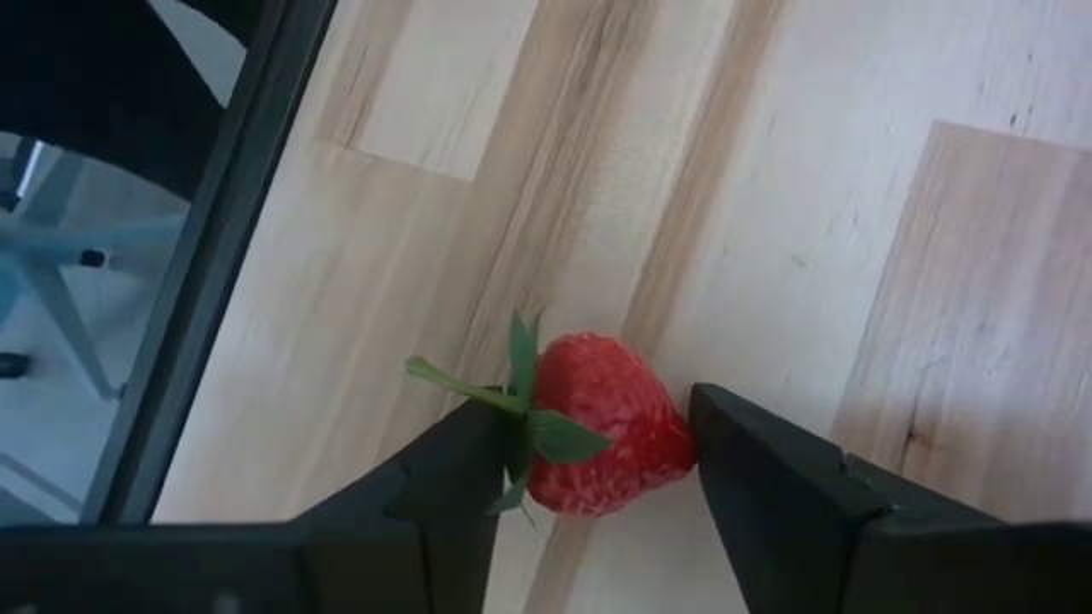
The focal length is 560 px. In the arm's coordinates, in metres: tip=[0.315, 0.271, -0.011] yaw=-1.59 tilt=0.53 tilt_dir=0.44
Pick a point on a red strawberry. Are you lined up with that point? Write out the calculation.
Red strawberry: at (601, 425)
Going straight down, the gripper lands at: (603, 404)
Error right in the image ~ 0.002 m
Error up in the image ~ -0.003 m
Image right, in the arm's axes = (cos(yaw), sin(yaw)) = (cos(-1.59), sin(-1.59)) = (-0.019, -1.000)
Image up, in the arm's axes = (-sin(yaw), cos(yaw)) = (1.000, -0.019)
Move = error right * image right + error up * image up = 0.002 * (-0.019, -1.000) + (-0.003) * (1.000, -0.019) = (-0.003, -0.002) m
Target = tip + move = (0.315, 0.271) + (-0.003, -0.002) = (0.312, 0.269) m
Length of the move = sqrt((-0.003)**2 + (-0.002)**2) = 0.004 m
Lined up (within 0.02 m)? 0.004 < 0.02, so yes
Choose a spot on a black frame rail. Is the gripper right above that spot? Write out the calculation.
Black frame rail: at (215, 256)
Going straight down, the gripper lands at: (603, 404)
Error right in the image ~ -0.096 m
Error up in the image ~ 0.034 m
Image right, in the arm's axes = (cos(yaw), sin(yaw)) = (cos(-1.59), sin(-1.59)) = (-0.019, -1.000)
Image up, in the arm's axes = (-sin(yaw), cos(yaw)) = (1.000, -0.019)
Move = error right * image right + error up * image up = -0.096 * (-0.019, -1.000) + 0.034 * (1.000, -0.019) = (0.036, 0.095) m
Target = tip + move = (0.315, 0.271) + (0.036, 0.095) = (0.351, 0.366) m
Length of the move = sqrt(0.036**2 + 0.095**2) = 0.102 m
Lined up (within 0.02 m)? 0.102 >= 0.02, so no
